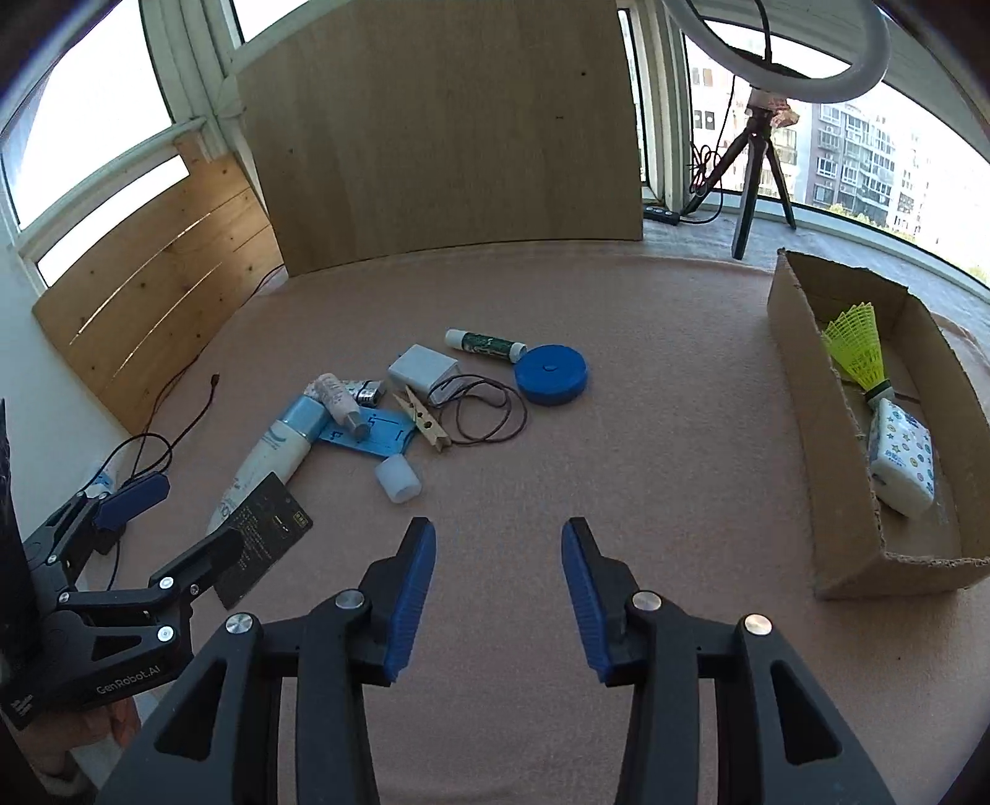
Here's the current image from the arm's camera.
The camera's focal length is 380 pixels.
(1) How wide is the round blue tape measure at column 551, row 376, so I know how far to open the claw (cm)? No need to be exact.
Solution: 5 centimeters
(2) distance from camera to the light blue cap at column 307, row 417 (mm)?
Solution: 264 millimeters
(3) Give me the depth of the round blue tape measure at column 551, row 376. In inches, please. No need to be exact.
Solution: 10 inches
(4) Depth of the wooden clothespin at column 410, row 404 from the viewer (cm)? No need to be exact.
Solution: 26 centimeters
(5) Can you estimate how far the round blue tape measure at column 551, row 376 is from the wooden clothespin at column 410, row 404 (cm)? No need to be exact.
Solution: 10 centimeters
